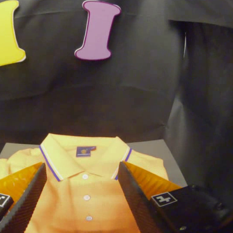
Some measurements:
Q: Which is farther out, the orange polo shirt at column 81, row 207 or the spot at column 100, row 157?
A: the spot at column 100, row 157
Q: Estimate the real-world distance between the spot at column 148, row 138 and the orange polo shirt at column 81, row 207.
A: 57.8 centimeters
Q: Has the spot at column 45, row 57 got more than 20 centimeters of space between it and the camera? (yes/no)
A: yes
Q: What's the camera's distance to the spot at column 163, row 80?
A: 54.3 centimeters
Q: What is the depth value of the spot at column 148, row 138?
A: 69.1 centimeters
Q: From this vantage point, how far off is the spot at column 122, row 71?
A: 54.9 centimeters
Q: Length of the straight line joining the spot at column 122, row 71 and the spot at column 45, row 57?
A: 31.4 centimeters
